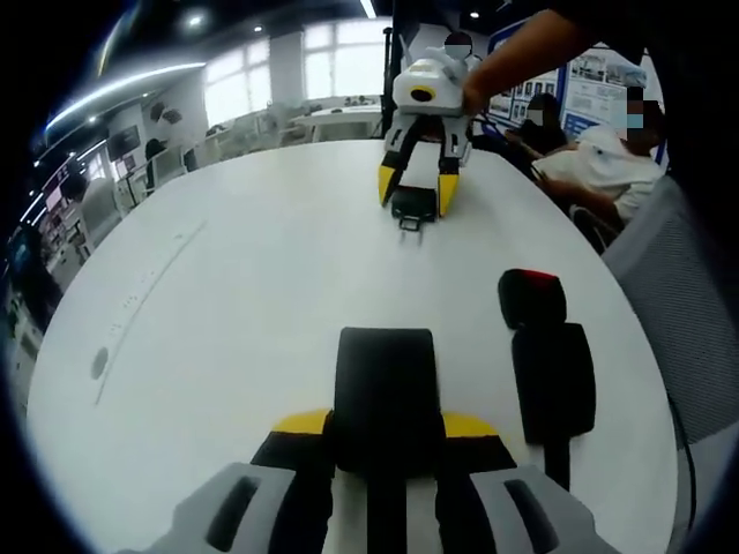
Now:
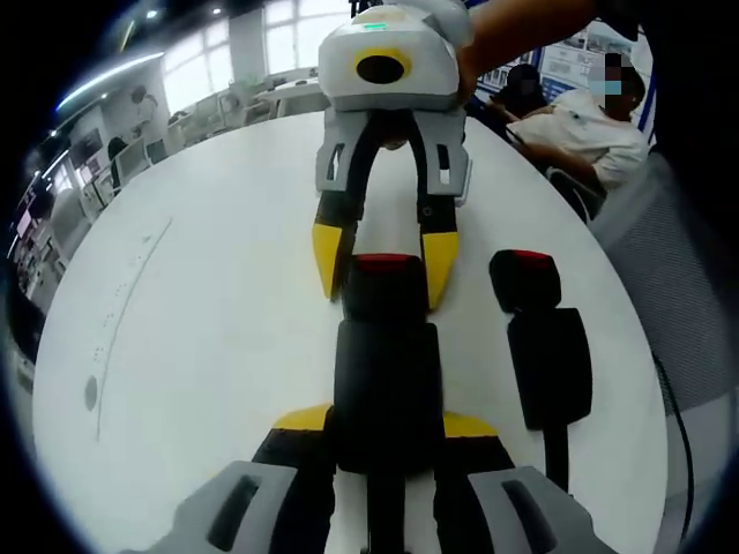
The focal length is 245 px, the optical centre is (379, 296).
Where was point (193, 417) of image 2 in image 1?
[198, 396]
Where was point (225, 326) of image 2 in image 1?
[244, 319]
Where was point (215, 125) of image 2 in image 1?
[251, 143]
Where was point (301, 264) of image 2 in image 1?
[322, 273]
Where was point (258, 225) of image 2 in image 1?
[286, 236]
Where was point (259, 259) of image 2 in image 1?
[284, 265]
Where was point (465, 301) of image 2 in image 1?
[473, 317]
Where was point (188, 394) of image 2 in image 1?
[198, 375]
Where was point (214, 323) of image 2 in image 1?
[234, 316]
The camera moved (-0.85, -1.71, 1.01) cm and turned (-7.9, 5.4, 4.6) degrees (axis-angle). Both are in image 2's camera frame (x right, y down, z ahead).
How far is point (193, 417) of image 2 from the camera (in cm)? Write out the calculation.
Same point in image 1: (198, 396)
Lens distortion: too large to triangulate
Estimated depth ≈ 11.0 cm
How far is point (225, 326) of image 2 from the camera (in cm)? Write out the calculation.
Same point in image 1: (244, 319)
Lens distortion: too large to triangulate
Estimated depth ≈ 14.9 cm
